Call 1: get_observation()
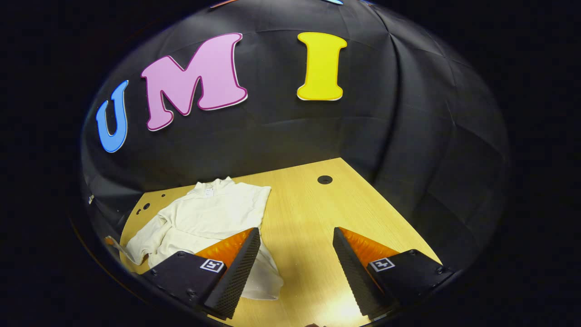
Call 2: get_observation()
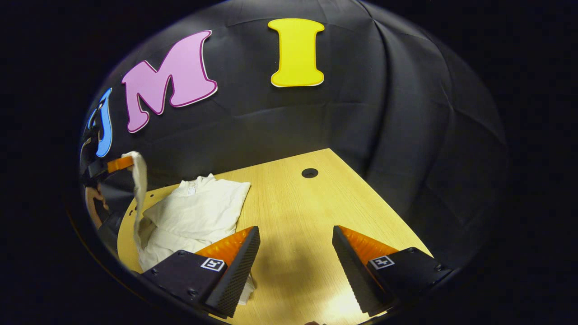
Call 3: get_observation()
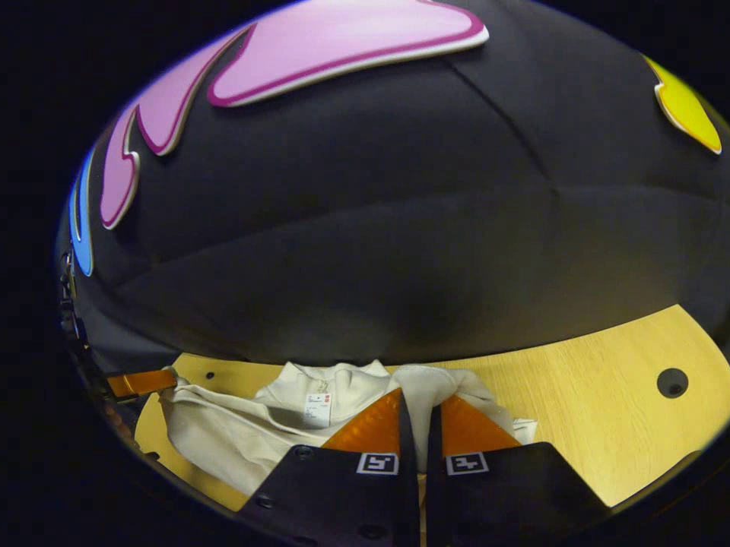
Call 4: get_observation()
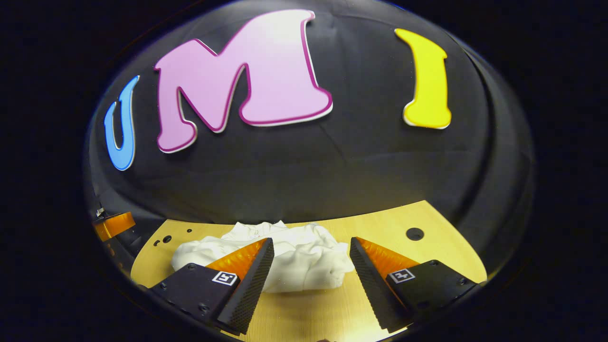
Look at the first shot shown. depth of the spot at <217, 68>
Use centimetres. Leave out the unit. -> 28.2
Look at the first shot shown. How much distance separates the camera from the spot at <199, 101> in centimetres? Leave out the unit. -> 32.6
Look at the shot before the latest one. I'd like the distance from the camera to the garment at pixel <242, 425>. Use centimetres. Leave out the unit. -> 20.1
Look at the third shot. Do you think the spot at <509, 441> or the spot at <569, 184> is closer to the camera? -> spot at <509, 441>
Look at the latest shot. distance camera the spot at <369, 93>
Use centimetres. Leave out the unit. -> 22.1
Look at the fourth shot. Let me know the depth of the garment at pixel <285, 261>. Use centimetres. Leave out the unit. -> 30.7
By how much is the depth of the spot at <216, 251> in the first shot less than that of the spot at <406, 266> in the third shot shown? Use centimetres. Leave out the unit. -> 8.8
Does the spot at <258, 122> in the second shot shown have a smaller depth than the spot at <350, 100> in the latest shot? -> no
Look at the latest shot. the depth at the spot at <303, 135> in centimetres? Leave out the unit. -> 26.0
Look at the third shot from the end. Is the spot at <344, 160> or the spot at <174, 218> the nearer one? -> spot at <174, 218>
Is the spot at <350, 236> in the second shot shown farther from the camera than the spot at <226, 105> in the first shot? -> no
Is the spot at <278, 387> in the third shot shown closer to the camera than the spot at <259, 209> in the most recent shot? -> yes
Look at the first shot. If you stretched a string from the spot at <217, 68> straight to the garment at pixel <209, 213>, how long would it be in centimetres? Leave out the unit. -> 51.1
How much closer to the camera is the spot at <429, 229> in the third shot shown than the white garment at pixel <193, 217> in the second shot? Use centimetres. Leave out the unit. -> 19.3
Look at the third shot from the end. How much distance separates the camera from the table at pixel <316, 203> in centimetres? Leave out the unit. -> 36.1
